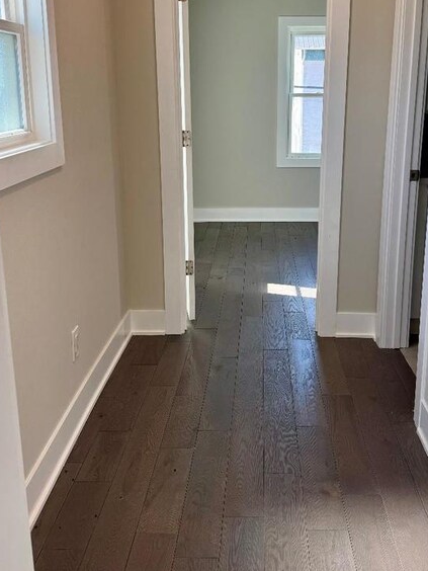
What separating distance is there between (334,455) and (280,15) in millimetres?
4518

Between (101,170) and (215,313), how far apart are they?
1301 mm

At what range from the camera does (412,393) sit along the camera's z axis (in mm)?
2648

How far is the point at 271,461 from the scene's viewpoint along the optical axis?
7.26ft

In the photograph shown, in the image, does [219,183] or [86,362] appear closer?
[86,362]

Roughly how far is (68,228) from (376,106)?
1666mm

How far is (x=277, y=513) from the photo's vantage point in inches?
76.8

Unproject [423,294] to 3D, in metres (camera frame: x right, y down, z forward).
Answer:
(0.86, 0.03, 2.28)

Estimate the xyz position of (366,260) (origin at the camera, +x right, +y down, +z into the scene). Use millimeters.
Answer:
(845, -138, 3068)

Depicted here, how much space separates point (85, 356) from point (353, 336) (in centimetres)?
151

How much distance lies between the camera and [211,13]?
5342 mm

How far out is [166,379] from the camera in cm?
284

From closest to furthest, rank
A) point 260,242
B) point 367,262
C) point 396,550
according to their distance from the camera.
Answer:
point 396,550 → point 367,262 → point 260,242

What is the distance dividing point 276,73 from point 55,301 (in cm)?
417

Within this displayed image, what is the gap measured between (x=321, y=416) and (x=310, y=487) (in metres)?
0.46

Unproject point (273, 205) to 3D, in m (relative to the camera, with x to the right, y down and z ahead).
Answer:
(0.64, -0.86, 5.94)

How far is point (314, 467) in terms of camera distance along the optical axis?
7.12 feet

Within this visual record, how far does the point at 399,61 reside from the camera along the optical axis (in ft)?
8.51

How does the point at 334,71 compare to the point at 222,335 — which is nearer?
the point at 334,71

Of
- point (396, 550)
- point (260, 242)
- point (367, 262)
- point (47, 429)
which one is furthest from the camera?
point (260, 242)

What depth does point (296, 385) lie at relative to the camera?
275cm

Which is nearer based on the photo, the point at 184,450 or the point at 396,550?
the point at 396,550

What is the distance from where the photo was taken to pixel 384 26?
2667 millimetres
